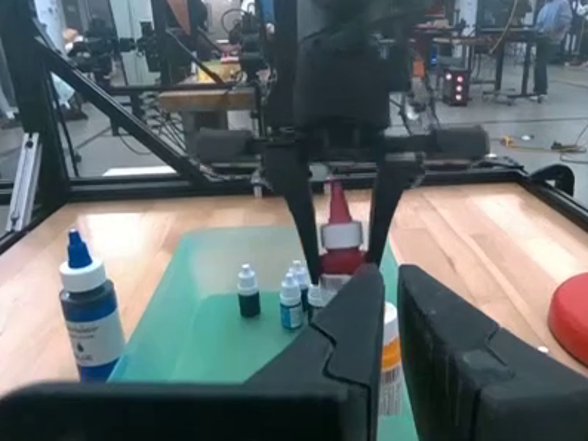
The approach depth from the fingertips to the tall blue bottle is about 15.0 cm.
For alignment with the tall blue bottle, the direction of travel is left.
